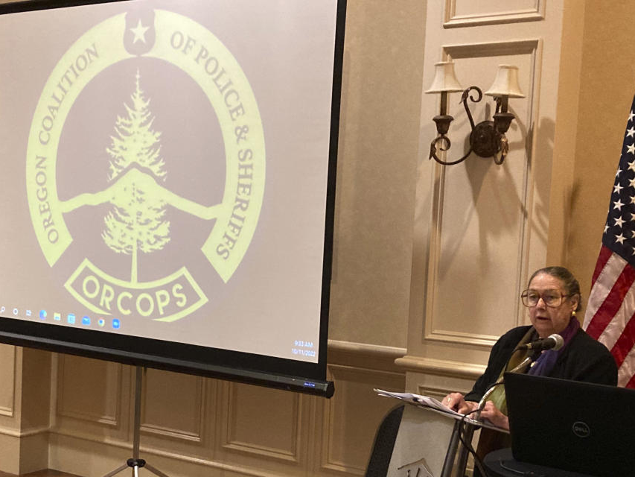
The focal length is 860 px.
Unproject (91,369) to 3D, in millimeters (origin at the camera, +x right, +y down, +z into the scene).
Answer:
(-1307, 755, 5004)

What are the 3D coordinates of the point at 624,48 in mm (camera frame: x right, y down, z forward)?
(1299, -800, 3618)

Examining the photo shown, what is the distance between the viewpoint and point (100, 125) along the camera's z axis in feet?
14.0

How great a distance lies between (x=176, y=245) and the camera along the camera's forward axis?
4.03 m

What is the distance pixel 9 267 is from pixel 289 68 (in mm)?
1927

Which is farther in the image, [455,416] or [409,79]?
[409,79]

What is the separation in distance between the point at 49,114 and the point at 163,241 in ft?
3.20

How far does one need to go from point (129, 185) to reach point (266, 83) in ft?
2.89

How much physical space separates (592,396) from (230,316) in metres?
1.98

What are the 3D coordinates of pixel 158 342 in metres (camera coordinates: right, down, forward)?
(-0.74, 0.49, 4.04)

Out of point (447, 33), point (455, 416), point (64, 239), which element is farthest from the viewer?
point (64, 239)

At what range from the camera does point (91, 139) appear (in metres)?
4.28

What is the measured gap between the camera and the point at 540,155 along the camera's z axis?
11.5ft

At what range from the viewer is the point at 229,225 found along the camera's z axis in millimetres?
3890

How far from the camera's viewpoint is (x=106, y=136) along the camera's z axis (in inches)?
167

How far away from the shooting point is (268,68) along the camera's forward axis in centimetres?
378

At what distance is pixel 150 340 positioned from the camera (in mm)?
4069

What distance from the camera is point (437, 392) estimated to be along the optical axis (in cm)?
370

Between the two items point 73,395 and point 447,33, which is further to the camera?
point 73,395

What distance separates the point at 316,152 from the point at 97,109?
1278 millimetres

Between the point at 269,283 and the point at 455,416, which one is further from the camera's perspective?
the point at 269,283

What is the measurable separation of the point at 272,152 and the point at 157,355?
3.63 feet

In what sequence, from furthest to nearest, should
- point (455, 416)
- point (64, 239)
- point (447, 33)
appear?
point (64, 239)
point (447, 33)
point (455, 416)
